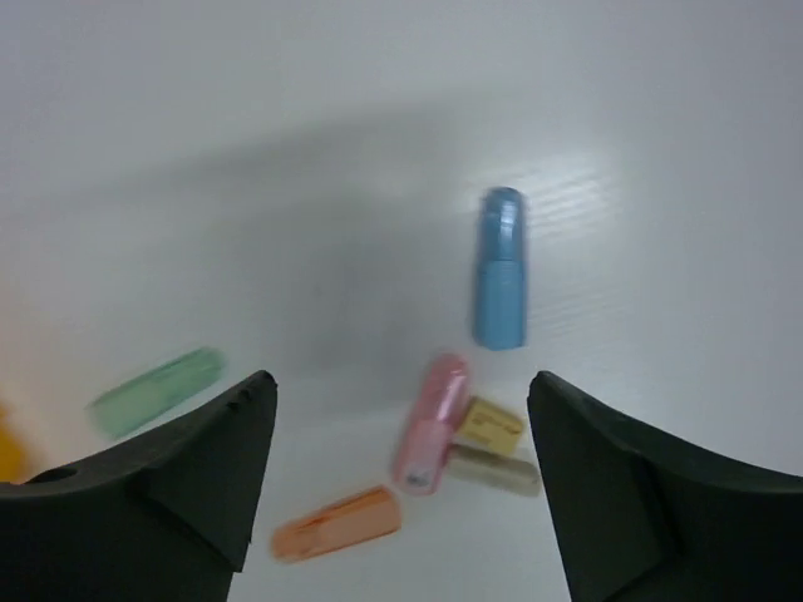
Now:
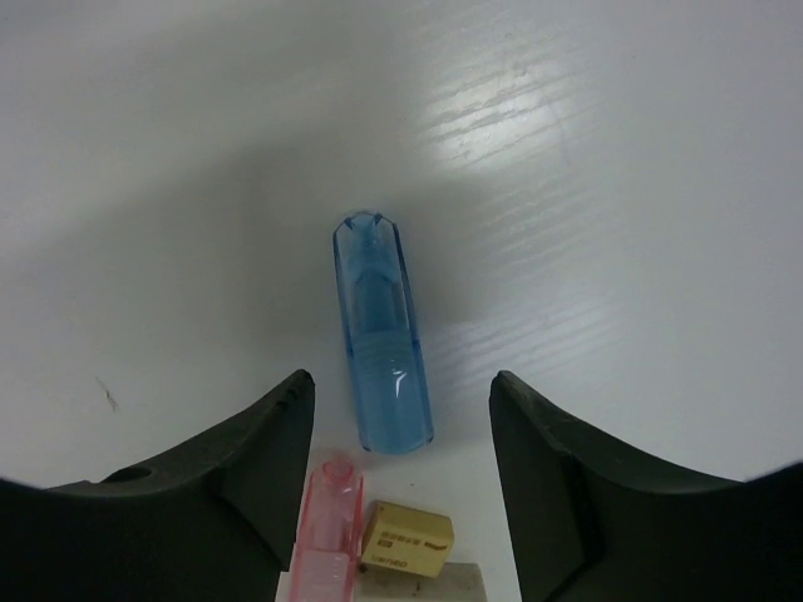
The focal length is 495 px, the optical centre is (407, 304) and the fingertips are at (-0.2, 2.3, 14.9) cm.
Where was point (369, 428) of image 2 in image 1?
[483, 328]
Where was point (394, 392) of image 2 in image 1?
[504, 305]
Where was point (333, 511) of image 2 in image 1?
[444, 390]
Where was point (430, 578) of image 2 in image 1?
[503, 461]
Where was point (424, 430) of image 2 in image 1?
[519, 337]
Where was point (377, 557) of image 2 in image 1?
[470, 432]
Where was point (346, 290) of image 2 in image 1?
[485, 234]
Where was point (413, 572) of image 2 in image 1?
[492, 451]
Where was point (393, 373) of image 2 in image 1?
[507, 291]
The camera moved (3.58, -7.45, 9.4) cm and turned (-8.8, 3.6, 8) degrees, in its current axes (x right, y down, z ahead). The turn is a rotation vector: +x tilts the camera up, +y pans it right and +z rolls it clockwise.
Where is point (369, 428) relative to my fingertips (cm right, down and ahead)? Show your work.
Same point in image 1: (483, 328)
Lens distortion: small
Without the rotation = (483, 328) rotated by (8.8, -3.6, -8) degrees = (449, 243)
Disparity in y = 243 - 428 = -185 px
Pixels from centre = 243 - 304 = -61 px
Depth = (focal length * move down - pixels from centre * move ahead) / disparity = (495 * (-7.45) - (-61) * 9.4) / (-185) = (-3687.75 - (-573.4)) / (-185) = -3114.35 / (-185) = 16.8 cm
Right of the camera = (x - centre x) * depth / focal length = (369 - 407) * 16.8 / 495 = -1.3 cm
Down from the camera = (y - centre y) * depth / focal length = (428 - 304) * 16.8 / 495 = 4.2 cm
Offset = (right, down, depth) - fingertips = (-1.3, 4.2, 16.8) - (-0.2, 2.3, 14.9) = (-1.1, 1.9, 1.9) cm
Between the fingers? no
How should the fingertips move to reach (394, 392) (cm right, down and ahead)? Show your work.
Same point in image 1: (504, 305)
Lens distortion: small
Without the rotation = (504, 305) rotated by (8.8, -3.6, -8) degrees = (467, 218)
Disparity in y = 218 - 392 = -174 px
Pixels from centre = 218 - 304 = -86 px
Depth = (focal length * move down - pixels from centre * move ahead) / disparity = (495 * (-7.45) - (-86) * 9.4) / (-174) = (-3687.75 - (-808.4)) / (-174) = -2879.35 / (-174) = 16.5 cm
Right of the camera = (x - centre x) * depth / focal length = (394 - 407) * 16.5 / 495 = -0.4 cm
Down from the camera = (y - centre y) * depth / focal length = (392 - 304) * 16.5 / 495 = 2.9 cm
Offset = (right, down, depth) - fingertips = (-0.4, 2.9, 16.5) - (-0.2, 2.3, 14.9) = (-0.2, 0.6, 1.6) cm
Between the fingers? maybe
